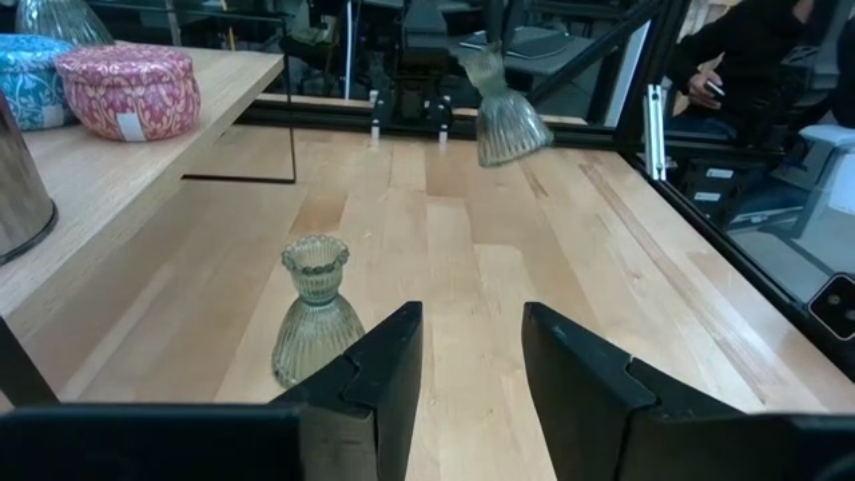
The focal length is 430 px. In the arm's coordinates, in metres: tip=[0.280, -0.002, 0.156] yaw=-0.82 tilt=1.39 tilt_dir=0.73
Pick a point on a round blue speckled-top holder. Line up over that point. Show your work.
Round blue speckled-top holder: at (31, 82)
Going straight down, the gripper lands: below the picture
Error right in the picture ≈ -0.221 m
Error up in the picture ≈ 0.150 m
Picture right, in the arm's axes = (cos(yaw), sin(yaw)) = (cos(-0.82), sin(-0.82)) = (0.682, -0.731)
Picture up, in the arm's axes = (-sin(yaw), cos(yaw)) = (0.731, 0.682)
Move = error right × picture right + error up × picture up = -0.221 × (0.682, -0.731) + 0.150 × (0.731, 0.682) = (-0.041, 0.264) m
Target = tip + move = (0.280, -0.002) + (-0.041, 0.264) = (0.239, 0.262) m
Length of the move = √((-0.041)² + 0.264²) = 0.267 m
Already lined up (within 0.02 m)? 0.267 ≥ 0.02, so no
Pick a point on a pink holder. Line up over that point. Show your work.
Pink holder: at (128, 82)
Going straight down, the gripper lands: below the picture
Error right in the picture ≈ -0.167 m
Error up in the picture ≈ 0.145 m
Picture right, in the arm's axes = (cos(yaw), sin(yaw)) = (cos(-0.82), sin(-0.82)) = (0.682, -0.731)
Picture up, in the arm's axes = (-sin(yaw), cos(yaw)) = (0.731, 0.682)
Move = error right × picture right + error up × picture up = -0.167 × (0.682, -0.731) + 0.145 × (0.731, 0.682) = (-0.008, 0.221) m
Target = tip + move = (0.280, -0.002) + (-0.008, 0.221) = (0.272, 0.219) m
Length of the move = √((-0.008)² + 0.221²) = 0.221 m
Already lined up (within 0.02 m)? 0.221 ≥ 0.02, so no
